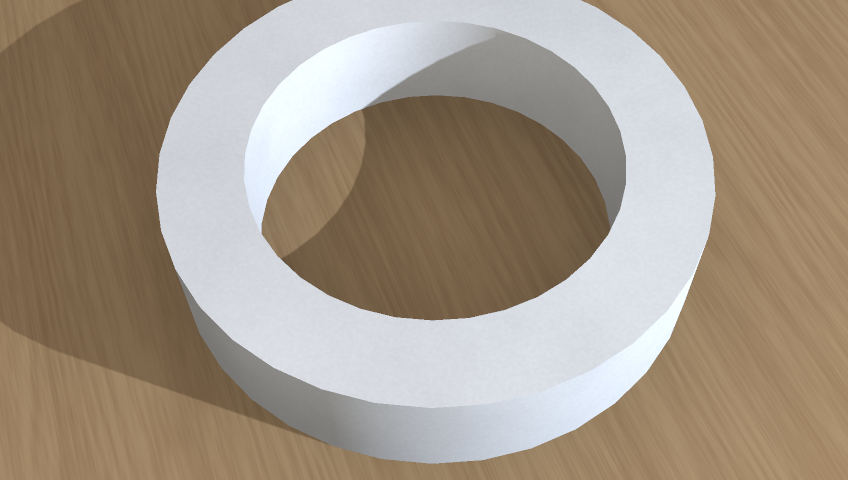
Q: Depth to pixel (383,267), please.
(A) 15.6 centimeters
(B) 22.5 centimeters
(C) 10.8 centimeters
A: B
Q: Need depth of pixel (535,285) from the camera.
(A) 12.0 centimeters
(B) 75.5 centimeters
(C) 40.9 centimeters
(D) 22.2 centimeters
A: D
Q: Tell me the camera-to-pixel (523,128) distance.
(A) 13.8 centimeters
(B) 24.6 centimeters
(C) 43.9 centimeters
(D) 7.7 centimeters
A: B
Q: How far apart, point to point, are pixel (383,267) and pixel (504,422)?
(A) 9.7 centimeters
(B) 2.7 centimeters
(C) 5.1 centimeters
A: C
